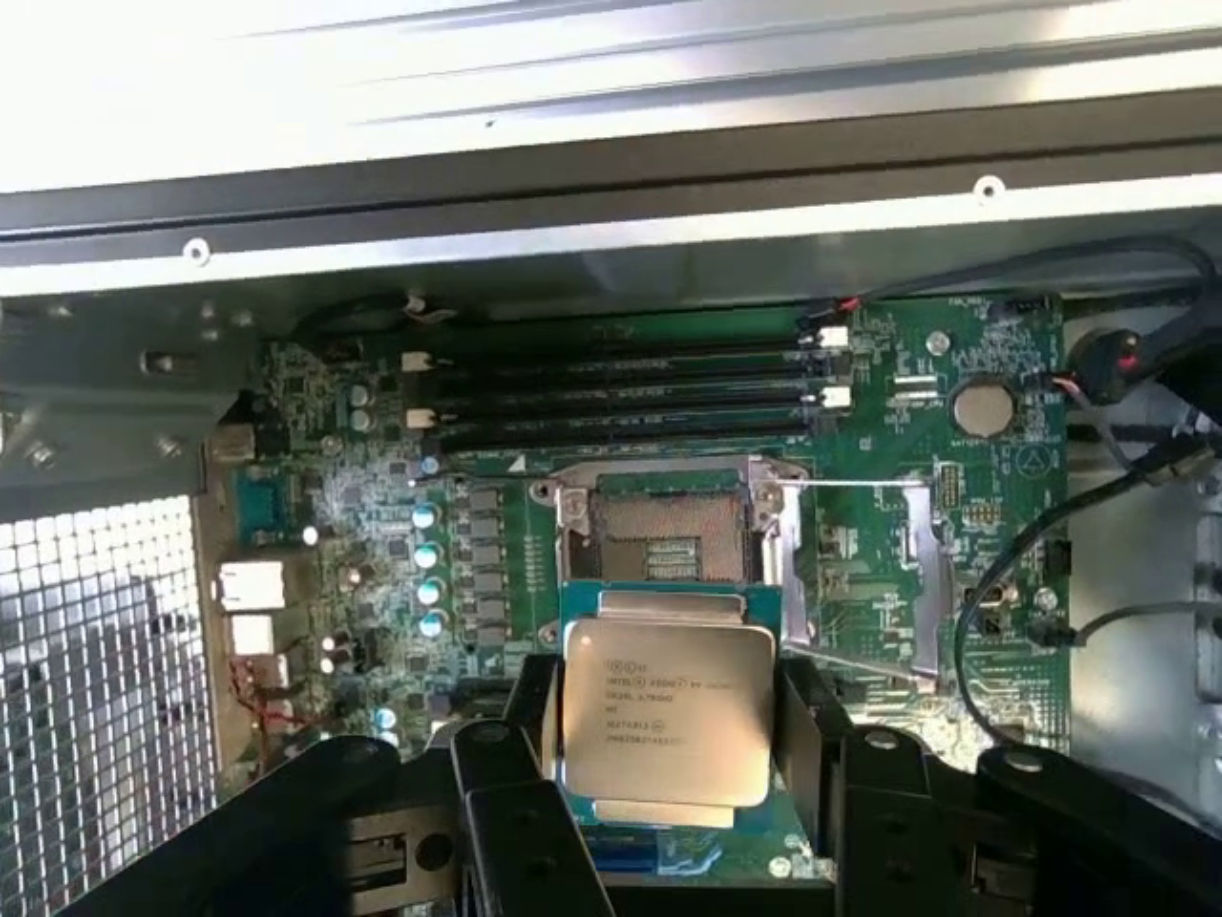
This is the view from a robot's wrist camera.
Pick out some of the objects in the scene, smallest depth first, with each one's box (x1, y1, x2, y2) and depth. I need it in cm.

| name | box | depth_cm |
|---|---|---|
| metal CPU socket | [563, 617, 775, 808] | 14.1 |
| black cable | [823, 235, 1218, 315] | 18.5 |
| black cable | [290, 292, 409, 342] | 24.1 |
| black cable | [953, 470, 1146, 745] | 24.3 |
| black cable | [1062, 285, 1201, 321] | 26.9 |
| black RAM slot | [441, 384, 806, 424] | 27.7 |
| black RAM slot | [441, 416, 810, 455] | 28.0 |
| black RAM slot | [435, 363, 806, 403] | 28.1 |
| black RAM slot | [437, 336, 804, 380] | 28.2 |
| black cable | [1073, 602, 1222, 648] | 28.3 |
| black cable | [1065, 424, 1174, 445] | 28.3 |
| green motherboard | [231, 294, 1069, 768] | 29.1 |

